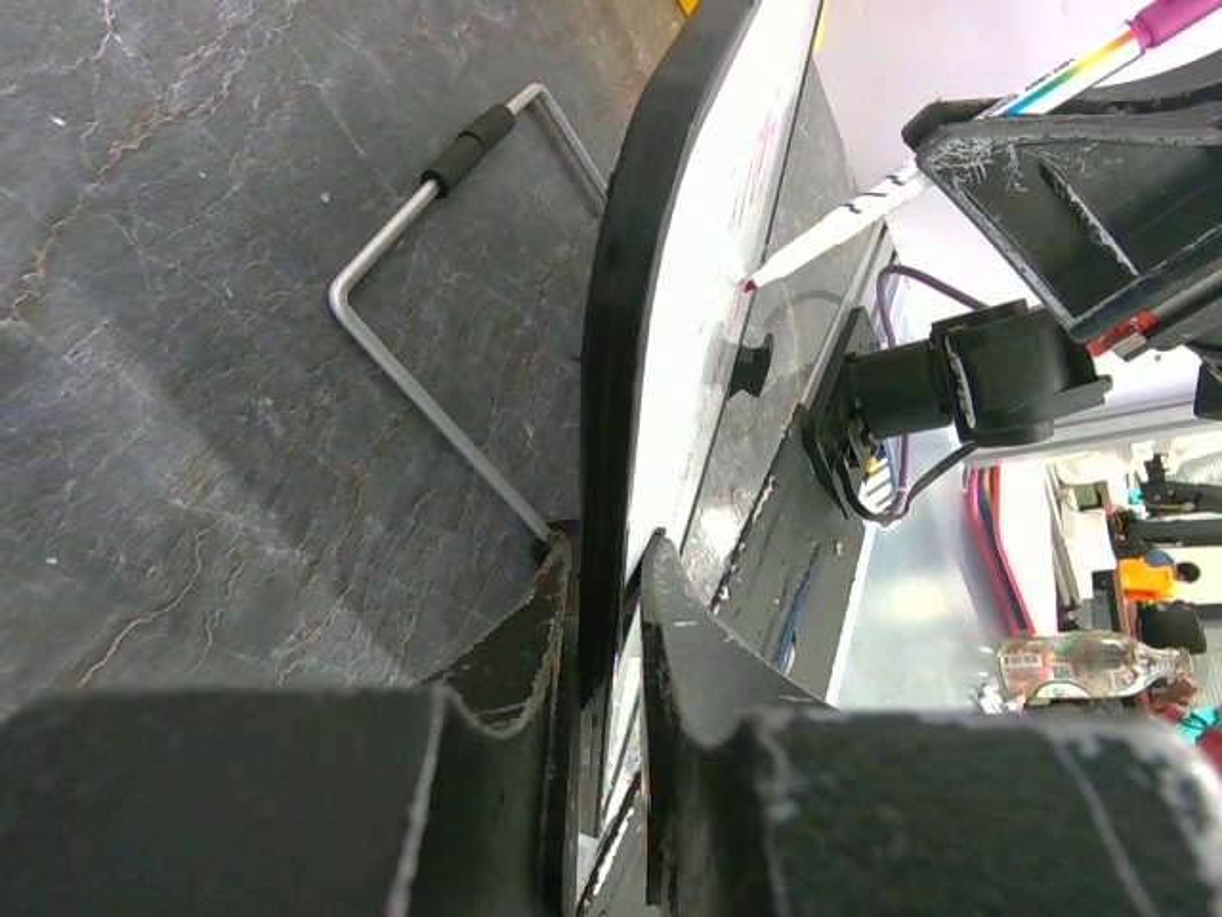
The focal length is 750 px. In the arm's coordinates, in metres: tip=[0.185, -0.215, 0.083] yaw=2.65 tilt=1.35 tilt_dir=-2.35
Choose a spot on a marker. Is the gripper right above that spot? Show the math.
Marker: at (1037, 96)
Where the gripper would land: (370, 599)
Gap right in the picture ≈ 0.091 m
Gap up in the picture ≈ 0.139 m
Picture right, in the arm's axes = (cos(yaw), sin(yaw)) = (cos(2.65), sin(2.65)) = (-0.882, 0.472)
Picture up, in the arm's axes = (-sin(yaw), cos(yaw)) = (-0.472, -0.882)
Move = gap right · picture right + gap up · picture up = 0.091 · (-0.882, 0.472) + 0.139 · (-0.472, -0.882) = (-0.146, -0.080) m
New position = tip + move = (0.185, -0.215) + (-0.146, -0.080) = (0.039, -0.295) m
Length of the move = √((-0.146)² + (-0.080)²) = 0.166 m
Lined up (within 0.02 m)? 0.166 ≥ 0.02, so no
